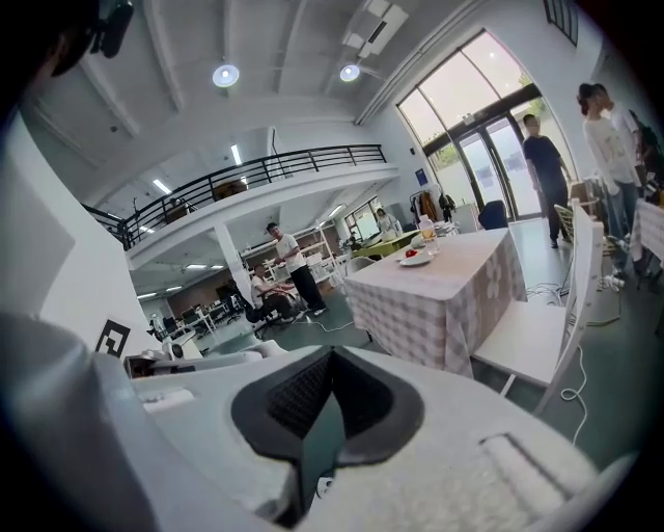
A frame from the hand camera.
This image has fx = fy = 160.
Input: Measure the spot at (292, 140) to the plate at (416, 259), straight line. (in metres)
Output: 4.665 metres
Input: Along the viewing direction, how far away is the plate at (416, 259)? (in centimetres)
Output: 70.5 centimetres
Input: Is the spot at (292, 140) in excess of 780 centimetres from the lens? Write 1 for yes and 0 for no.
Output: 0
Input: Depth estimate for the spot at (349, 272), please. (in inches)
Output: 55.0 inches
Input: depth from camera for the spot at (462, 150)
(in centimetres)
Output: 269.3 centimetres
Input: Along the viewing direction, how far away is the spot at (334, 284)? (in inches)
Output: 143.6 inches
